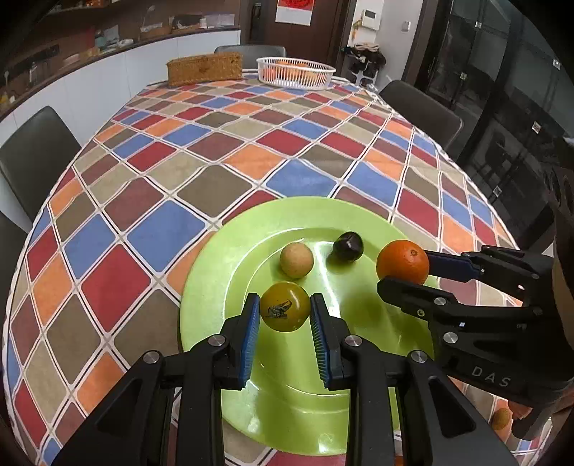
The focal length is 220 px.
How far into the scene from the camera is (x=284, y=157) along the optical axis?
29.2 centimetres

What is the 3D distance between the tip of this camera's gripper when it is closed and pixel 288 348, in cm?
4.4

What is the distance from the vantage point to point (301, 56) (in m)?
1.57

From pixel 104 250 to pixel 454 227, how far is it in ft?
1.48

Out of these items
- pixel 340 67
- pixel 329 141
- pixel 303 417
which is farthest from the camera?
pixel 340 67

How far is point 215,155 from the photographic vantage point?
28.1 centimetres

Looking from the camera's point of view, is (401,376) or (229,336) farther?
(229,336)

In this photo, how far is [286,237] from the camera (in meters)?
0.20

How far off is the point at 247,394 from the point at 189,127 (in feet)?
1.33

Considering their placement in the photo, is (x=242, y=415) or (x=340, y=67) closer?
(x=242, y=415)

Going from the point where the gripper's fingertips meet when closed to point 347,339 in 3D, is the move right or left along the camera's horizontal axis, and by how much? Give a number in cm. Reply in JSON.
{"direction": "right", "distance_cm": 2.5}

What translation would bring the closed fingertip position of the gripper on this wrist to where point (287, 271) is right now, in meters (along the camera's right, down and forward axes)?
(0.003, -0.014, 0.039)

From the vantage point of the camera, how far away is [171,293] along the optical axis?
16.4cm

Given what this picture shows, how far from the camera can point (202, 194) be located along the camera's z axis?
0.766ft

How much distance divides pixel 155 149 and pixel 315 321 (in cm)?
34.5

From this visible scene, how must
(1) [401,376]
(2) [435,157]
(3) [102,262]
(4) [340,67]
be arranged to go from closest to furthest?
(1) [401,376], (3) [102,262], (2) [435,157], (4) [340,67]

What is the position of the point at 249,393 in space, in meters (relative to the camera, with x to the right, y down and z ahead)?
(-0.023, 0.096, 0.117)

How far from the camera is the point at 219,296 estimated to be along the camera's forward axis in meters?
0.15

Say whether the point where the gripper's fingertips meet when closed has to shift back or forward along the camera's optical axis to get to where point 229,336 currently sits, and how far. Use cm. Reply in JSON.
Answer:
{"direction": "back", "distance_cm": 4.7}

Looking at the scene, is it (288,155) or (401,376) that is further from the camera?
(288,155)

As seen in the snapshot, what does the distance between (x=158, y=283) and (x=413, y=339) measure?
22.2cm

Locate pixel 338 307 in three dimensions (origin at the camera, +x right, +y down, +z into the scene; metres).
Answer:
(0.043, 0.051, 0.170)

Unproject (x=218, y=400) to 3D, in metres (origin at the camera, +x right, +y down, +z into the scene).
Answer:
(-0.021, 0.050, 0.056)

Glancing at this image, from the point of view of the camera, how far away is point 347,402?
12.1 centimetres

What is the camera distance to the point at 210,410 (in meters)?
0.05

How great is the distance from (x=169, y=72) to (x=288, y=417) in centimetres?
85.0

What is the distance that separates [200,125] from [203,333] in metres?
0.36
